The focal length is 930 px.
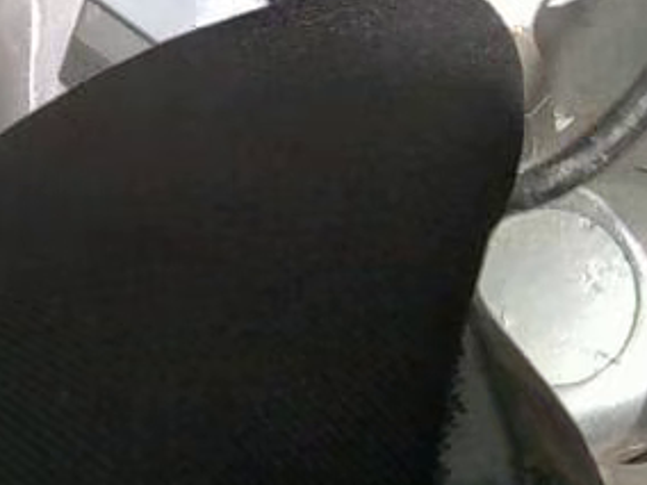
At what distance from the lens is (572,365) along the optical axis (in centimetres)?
27.3

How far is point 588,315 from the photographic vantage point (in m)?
0.273

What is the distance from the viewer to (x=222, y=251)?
6.2cm

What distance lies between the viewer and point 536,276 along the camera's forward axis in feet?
0.910

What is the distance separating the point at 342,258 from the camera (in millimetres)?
63

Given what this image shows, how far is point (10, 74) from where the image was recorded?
0.478 metres
